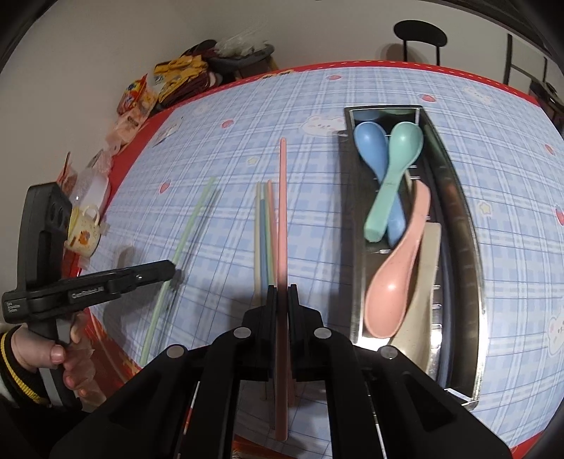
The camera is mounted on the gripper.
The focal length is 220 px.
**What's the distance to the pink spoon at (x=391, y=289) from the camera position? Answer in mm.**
Approx. 142 mm

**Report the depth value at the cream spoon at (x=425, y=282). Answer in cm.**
Approx. 12.8 cm

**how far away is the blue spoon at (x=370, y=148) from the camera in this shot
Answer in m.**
Approx. 0.204 m

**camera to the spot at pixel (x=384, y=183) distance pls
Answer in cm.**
Approx. 16.7 cm

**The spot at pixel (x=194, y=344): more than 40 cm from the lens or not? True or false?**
False

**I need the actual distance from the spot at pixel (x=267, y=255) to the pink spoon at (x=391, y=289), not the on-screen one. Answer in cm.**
Approx. 11.6 cm

